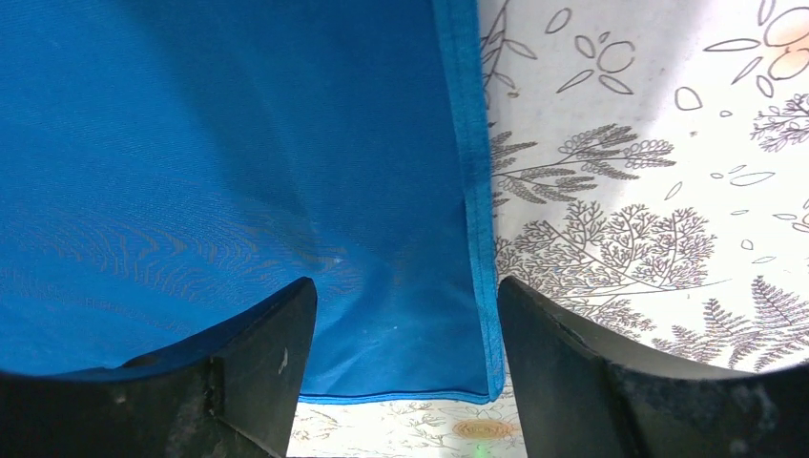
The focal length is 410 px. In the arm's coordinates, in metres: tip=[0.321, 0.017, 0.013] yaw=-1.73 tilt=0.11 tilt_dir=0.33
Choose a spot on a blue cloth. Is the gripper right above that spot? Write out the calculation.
Blue cloth: pixel (242, 137)
Going straight down, the gripper lands at: (407, 264)
Offset right in the image ≈ -0.047 m
Offset up in the image ≈ 0.054 m
Image right, in the arm's axes = (cos(yaw), sin(yaw)) = (cos(-1.73), sin(-1.73)) = (-0.159, -0.987)
Image up, in the arm's axes = (-sin(yaw), cos(yaw)) = (0.987, -0.159)
Move = offset right × image right + offset up × image up = -0.047 × (-0.159, -0.987) + 0.054 × (0.987, -0.159) = (0.061, 0.038) m
Target = tip + move = (0.321, 0.017) + (0.061, 0.038) = (0.382, 0.055) m
Length of the move = √(0.061² + 0.038²) = 0.072 m
Lined up (within 0.02 m)? 0.072 ≥ 0.02, so no
